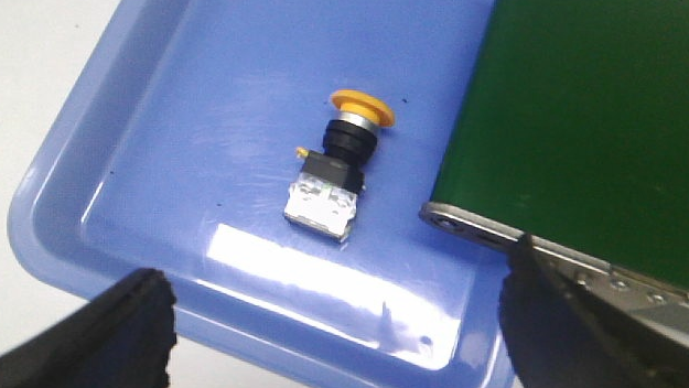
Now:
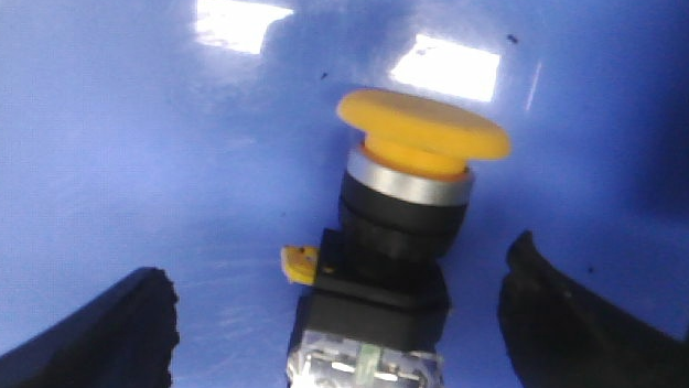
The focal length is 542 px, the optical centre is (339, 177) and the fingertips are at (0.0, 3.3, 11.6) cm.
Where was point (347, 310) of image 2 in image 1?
[320, 166]
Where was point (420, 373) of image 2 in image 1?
[347, 201]
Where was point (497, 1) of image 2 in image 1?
[399, 86]
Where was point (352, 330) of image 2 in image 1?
[320, 175]
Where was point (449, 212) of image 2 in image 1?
[370, 134]
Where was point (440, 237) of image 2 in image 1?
[365, 144]
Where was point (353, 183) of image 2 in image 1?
[332, 121]
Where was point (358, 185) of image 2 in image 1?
[334, 120]
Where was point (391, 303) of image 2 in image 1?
[340, 167]
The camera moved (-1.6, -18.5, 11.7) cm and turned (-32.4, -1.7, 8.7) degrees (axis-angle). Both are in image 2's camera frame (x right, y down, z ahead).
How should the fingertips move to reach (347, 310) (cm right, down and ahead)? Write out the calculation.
Same point in image 1: (320, 166)
Lens distortion: small
With the camera's turn undone = (320, 166) rotated by (32.4, 1.7, -8.7) degrees = (306, -178)
Disparity in y = -178 - 310 = -488 px
Pixels from centre = -178 - 177 = -355 px
Depth = (focal length · move down - pixels from centre · move ahead) / disparity = (542 · (-18.5) - (-355) · 11.7) / (-488) = (-10027 - (-4153.5)) / (-488) = -5873.5 / (-488) = 12.0 cm
Right of the camera = (x - centre x) · depth / focal length = (347 - 339) · 12.0 / 542 = 0.2 cm
Down from the camera = (y - centre y) · depth / focal length = (310 - 177) · 12.0 / 542 = 2.9 cm
Offset = (right, down, depth) - fingertips = (0.2, 2.9, 12.0) - (0.0, 3.3, 11.6) = (0.2, -0.4, 0.4) cm
Would the fingertips close on that exact spot? yes
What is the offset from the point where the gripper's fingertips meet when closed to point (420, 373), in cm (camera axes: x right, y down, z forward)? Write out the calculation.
Same point in image 1: (347, 201)
Lens distortion: small
With the camera's turn undone = (347, 201) rotated by (32.4, 1.7, -8.7) degrees = (344, -136)
Disparity in y = -136 - 373 = -509 px
Pixels from centre = -136 - 177 = -313 px
Depth = (focal length · move down - pixels from centre · move ahead) / disparity = (542 · (-18.5) - (-313) · 11.7) / (-509) = (-10027 - (-3662.1)) / (-509) = -6364.9 / (-509) = 12.5 cm
Right of the camera = (x - centre x) · depth / focal length = (420 - 339) · 12.5 / 542 = 1.9 cm
Down from the camera = (y - centre y) · depth / focal length = (373 - 177) · 12.5 / 542 = 4.5 cm
Offset = (right, down, depth) - fingertips = (1.9, 4.5, 12.5) - (0.0, 3.3, 11.6) = (1.9, 1.2, 0.9) cm
Would the fingertips close on that exact spot? maybe
